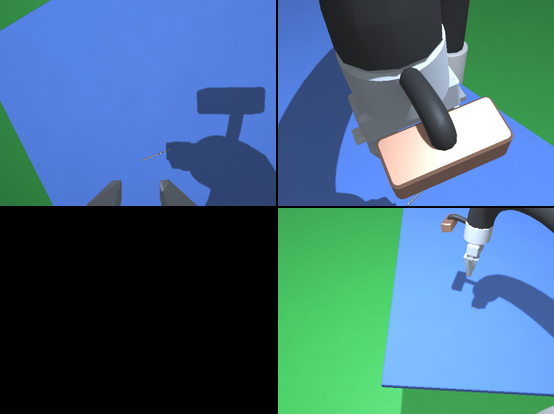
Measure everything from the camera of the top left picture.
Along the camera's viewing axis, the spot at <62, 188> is 38cm out.
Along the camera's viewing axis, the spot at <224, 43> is 27cm out.
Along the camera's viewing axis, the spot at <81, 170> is 36cm out.
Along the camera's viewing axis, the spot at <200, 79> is 28cm out.
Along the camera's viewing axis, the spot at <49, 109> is 35cm out.
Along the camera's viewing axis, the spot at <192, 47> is 28cm out.
